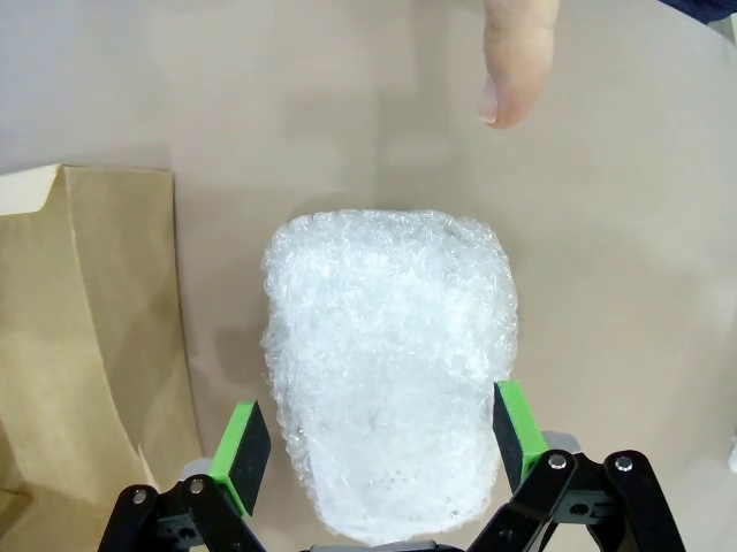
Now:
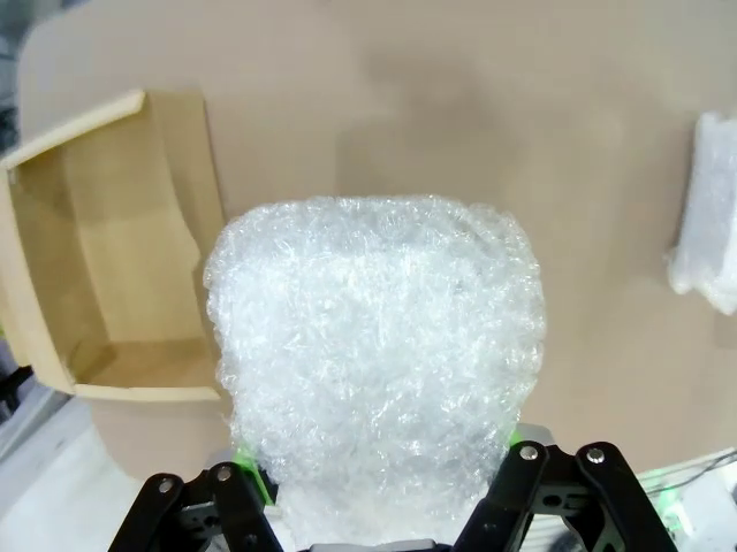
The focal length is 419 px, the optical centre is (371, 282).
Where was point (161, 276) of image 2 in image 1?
[92, 429]
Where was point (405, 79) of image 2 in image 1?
[526, 209]
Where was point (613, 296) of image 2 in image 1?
[675, 484]
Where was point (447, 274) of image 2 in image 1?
moved
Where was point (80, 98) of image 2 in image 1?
out of view
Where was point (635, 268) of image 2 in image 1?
[704, 454]
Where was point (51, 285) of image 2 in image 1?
out of view
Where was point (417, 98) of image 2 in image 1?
[537, 242]
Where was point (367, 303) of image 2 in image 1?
moved
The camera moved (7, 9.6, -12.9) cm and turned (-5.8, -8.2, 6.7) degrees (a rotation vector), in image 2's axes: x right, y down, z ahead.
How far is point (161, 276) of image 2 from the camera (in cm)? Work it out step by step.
Match in image 1: (92, 429)
Lens distortion: too large to triangulate
Depth ≈ 37.8 cm
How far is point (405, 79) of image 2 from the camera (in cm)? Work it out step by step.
Match in image 1: (526, 209)
Lens distortion: too large to triangulate
Depth ≈ 30.7 cm
